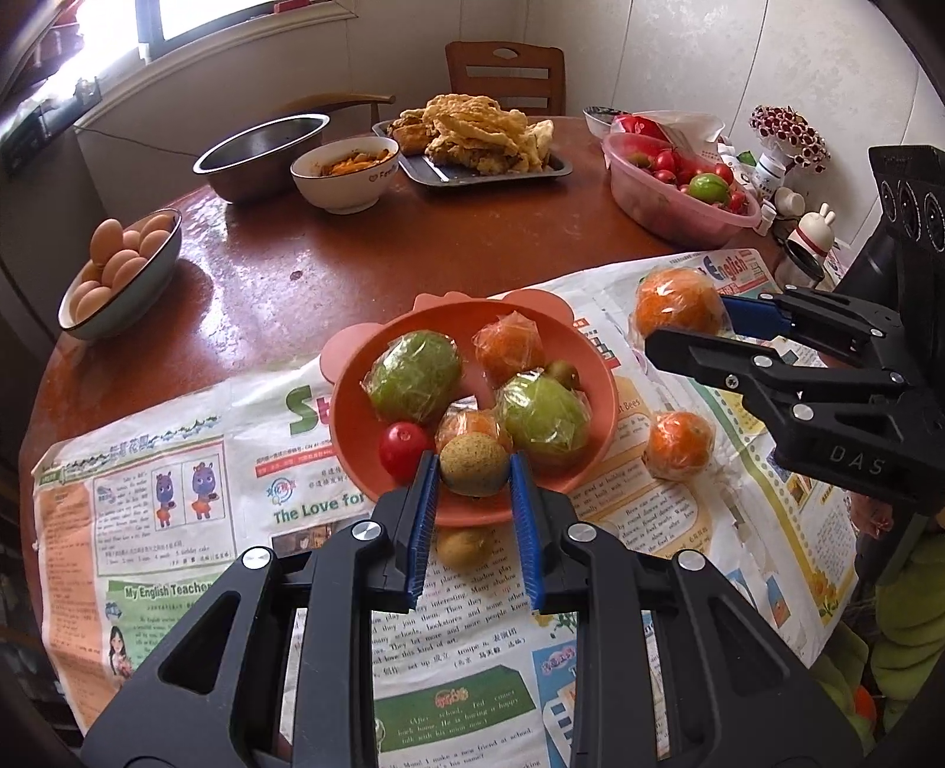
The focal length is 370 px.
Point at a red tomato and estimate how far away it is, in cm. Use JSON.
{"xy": [403, 449], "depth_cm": 16.8}
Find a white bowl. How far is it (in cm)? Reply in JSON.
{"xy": [343, 189], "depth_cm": 29.2}
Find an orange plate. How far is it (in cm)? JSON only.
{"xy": [349, 414], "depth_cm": 18.4}
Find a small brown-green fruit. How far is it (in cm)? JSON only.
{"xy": [473, 470], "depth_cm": 11.5}
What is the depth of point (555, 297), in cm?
23.8
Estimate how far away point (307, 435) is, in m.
0.196
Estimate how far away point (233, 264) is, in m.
0.291
